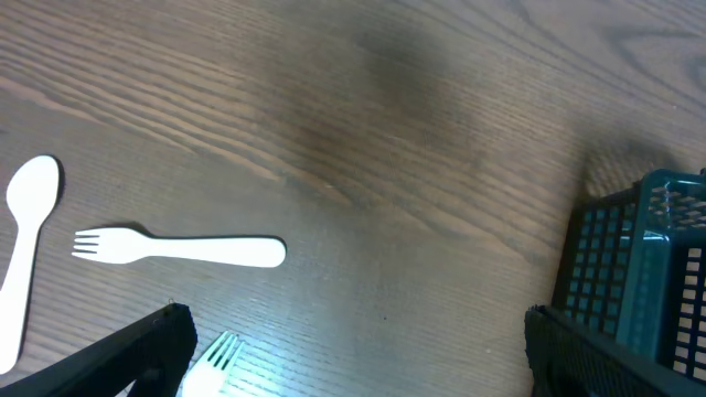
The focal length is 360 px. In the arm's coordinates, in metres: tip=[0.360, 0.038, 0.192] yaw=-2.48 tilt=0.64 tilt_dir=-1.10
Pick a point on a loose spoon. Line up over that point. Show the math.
Loose spoon: at (27, 215)
Spot straight below the gripper: (319, 281)
Gap right in the picture: about -0.223 m
Gap up in the picture: about 0.048 m
Picture right, in the arm's axes = (cos(yaw), sin(yaw)) = (cos(-2.48), sin(-2.48)) = (-0.789, -0.614)
Picture up, in the arm's axes = (-sin(yaw), cos(yaw)) = (0.614, -0.789)
Move = gap right * picture right + gap up * picture up = -0.223 * (-0.789, -0.614) + 0.048 * (0.614, -0.789) = (0.205, 0.099) m
Target = tip + move = (0.360, 0.038) + (0.205, 0.099) = (0.565, 0.137) m
Distance to move = sqrt(0.205^2 + 0.099^2) = 0.228 m
Lined up already (within 0.02 m)? 0.228 >= 0.02, so no
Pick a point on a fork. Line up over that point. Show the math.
Fork: at (181, 248)
Spot straight below the gripper: (319, 281)
Gap right in the picture: about -0.109 m
Gap up in the picture: about 0.025 m
Picture right, in the arm's axes = (cos(yaw), sin(yaw)) = (cos(-2.48), sin(-2.48)) = (-0.789, -0.614)
Picture up, in the arm's axes = (-sin(yaw), cos(yaw)) = (0.614, -0.789)
Move = gap right * picture right + gap up * picture up = -0.109 * (-0.789, -0.614) + 0.025 * (0.614, -0.789) = (0.101, 0.047) m
Target = tip + move = (0.360, 0.038) + (0.101, 0.047) = (0.461, 0.085) m
Distance to move = sqrt(0.101^2 + 0.047^2) = 0.111 m
Lined up already (within 0.02 m)? 0.111 >= 0.02, so no
